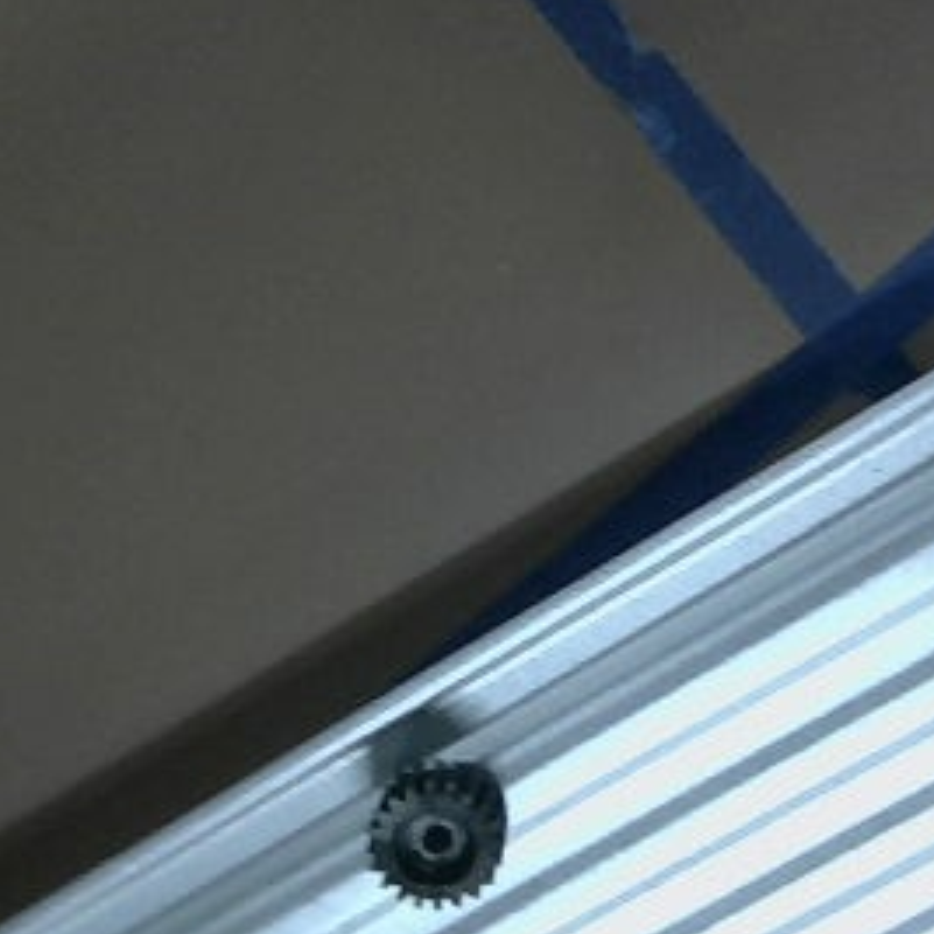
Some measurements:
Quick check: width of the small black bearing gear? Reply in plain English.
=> A gripper closing on the small black bearing gear needs an opening of about 2.0 cm.
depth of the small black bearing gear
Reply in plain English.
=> The z-distance from the camera to the small black bearing gear is 25.2 cm.
